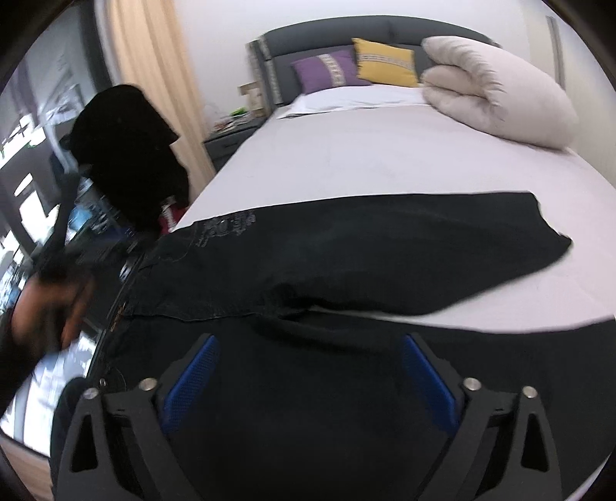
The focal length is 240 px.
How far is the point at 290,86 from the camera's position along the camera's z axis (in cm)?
128.8

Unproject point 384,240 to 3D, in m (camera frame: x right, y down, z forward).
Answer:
(0.095, -0.029, 0.287)

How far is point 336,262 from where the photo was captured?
27.0cm

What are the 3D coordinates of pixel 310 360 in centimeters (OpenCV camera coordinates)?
(0.2, 8.5, 19.8)

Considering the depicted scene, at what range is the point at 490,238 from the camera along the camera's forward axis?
10.05 inches

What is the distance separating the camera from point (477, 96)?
529 millimetres

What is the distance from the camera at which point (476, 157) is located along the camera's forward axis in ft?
1.462

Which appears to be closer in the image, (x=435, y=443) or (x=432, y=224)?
(x=435, y=443)

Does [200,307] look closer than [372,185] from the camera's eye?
Yes

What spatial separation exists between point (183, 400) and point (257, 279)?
20.8 cm

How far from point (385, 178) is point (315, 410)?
0.408 m

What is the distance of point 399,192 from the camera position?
377mm

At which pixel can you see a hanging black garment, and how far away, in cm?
[130, 154], 79.6 cm

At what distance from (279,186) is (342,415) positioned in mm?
434

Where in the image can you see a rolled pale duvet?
(497,92)

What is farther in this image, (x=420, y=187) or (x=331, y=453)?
(x=420, y=187)

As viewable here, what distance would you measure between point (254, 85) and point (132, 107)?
38.58 inches

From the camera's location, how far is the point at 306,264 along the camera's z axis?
27.6cm

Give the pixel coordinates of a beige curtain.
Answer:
(153, 77)

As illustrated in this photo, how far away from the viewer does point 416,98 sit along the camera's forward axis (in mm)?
931

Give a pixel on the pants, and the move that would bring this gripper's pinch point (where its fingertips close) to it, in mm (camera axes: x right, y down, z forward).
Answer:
(384, 239), offset (95, -67, 159)

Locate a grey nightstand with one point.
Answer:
(231, 139)
